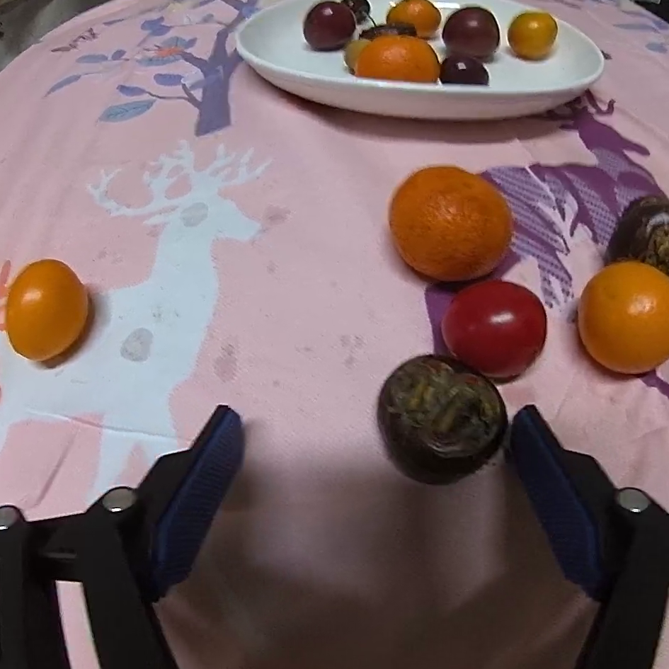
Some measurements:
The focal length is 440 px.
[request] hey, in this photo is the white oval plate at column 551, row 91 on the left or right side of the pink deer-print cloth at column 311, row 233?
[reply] Right.
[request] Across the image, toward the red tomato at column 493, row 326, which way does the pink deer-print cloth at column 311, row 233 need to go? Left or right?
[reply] Right.
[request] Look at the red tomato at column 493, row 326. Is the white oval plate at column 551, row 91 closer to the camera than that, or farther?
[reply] Farther.
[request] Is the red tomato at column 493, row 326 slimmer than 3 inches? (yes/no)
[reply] Yes.
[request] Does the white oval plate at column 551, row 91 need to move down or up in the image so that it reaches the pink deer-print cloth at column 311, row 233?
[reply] Down.
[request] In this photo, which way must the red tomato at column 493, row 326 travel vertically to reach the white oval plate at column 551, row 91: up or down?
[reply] Up.
